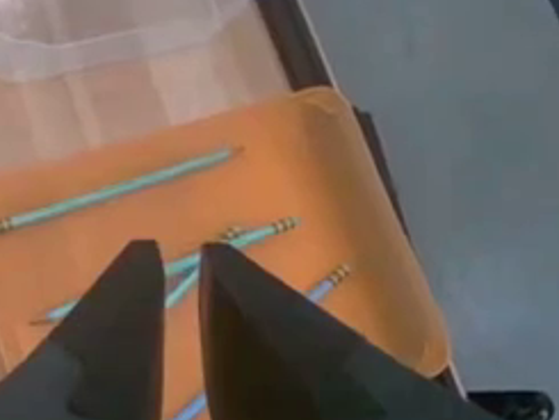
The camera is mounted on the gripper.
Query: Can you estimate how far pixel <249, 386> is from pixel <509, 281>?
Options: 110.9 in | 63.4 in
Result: 63.4 in
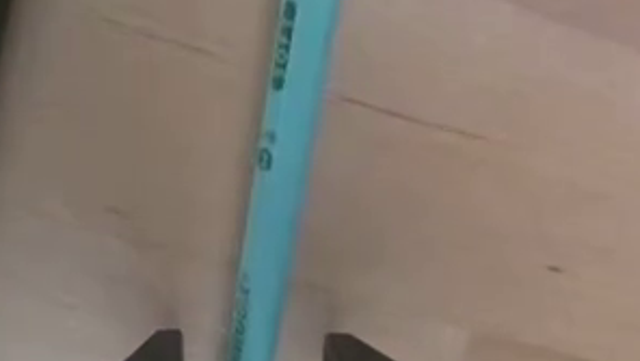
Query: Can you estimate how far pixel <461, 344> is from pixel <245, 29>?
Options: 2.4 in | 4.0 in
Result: 2.4 in
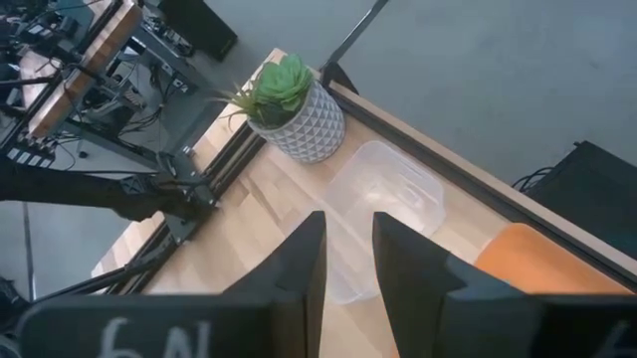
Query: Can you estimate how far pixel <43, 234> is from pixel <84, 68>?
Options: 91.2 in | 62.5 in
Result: 91.2 in
